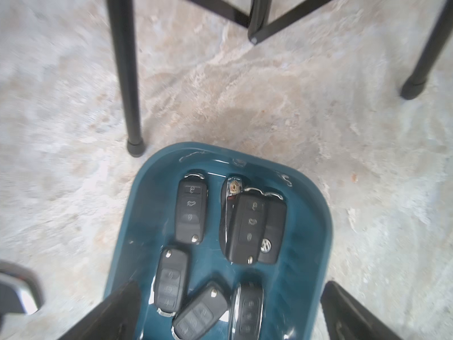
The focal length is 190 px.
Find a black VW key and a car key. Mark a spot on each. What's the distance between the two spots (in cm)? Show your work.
Black VW key: pixel (247, 225), depth ≈ 18.4 cm
Car key: pixel (173, 267), depth ≈ 20.4 cm
Difference in the image plane ≈ 9.0 cm
Depth difference = 20.4 - 18.4 = 2.0 cm
Distance = √(difference in the image plane² + depth difference²) = √(9.0² + 2.0²) = 9.2 cm
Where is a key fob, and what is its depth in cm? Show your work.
Position in the image: (207, 306)
Edges: (188, 303), (211, 326)
Span in pixels = √((211 - 188)² + (326 - 303)²) = 33 px
Physical span ≈ 3.4 cm
Distance = focal length × physical span / span in pixels = 190 × 3.4 / 33 = 19.6 cm
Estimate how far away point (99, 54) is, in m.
0.238
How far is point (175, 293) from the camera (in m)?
0.204
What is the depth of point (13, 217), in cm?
23.5
